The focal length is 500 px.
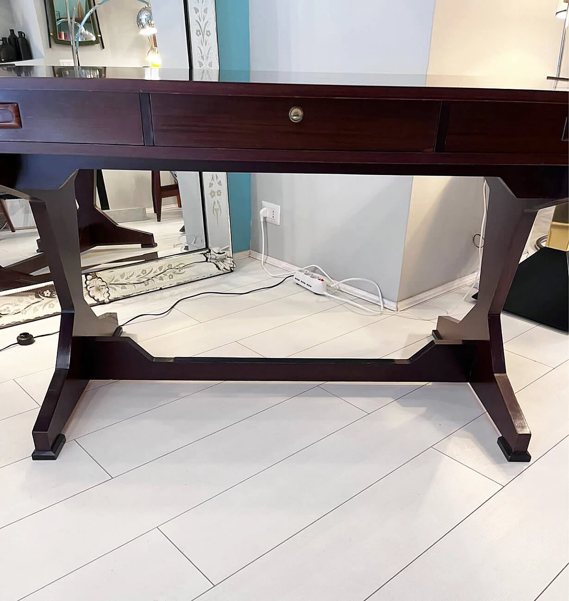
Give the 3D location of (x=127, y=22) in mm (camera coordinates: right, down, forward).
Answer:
(-487, -860, 1538)

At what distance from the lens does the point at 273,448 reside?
3.80ft

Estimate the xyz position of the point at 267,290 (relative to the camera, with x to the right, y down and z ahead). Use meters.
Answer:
(-0.07, -0.04, 2.03)

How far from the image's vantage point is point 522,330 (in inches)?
68.8

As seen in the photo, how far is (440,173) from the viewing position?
101cm

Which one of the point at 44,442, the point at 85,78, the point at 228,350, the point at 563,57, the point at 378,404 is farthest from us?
the point at 563,57

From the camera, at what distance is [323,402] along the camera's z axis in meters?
1.33

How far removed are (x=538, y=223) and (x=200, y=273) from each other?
1900 millimetres

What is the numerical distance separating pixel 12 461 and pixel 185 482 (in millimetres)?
398

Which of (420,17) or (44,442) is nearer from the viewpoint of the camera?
(44,442)

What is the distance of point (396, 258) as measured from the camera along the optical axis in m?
1.80

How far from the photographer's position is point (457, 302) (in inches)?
76.8

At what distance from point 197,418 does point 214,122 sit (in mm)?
730

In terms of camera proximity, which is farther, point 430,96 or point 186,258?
point 186,258

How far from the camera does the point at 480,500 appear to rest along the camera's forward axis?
1.02 metres

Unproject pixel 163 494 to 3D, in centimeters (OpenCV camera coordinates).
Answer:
(-25, 40, 102)

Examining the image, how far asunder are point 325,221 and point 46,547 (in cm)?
147

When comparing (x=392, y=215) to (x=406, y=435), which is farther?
(x=392, y=215)

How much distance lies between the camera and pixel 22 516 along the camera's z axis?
962 mm

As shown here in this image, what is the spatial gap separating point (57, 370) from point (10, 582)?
502 mm

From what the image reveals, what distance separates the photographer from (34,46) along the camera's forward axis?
1.38m

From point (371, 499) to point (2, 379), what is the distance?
1.06 m

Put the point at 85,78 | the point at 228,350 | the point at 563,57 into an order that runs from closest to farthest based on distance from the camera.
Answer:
1. the point at 85,78
2. the point at 228,350
3. the point at 563,57
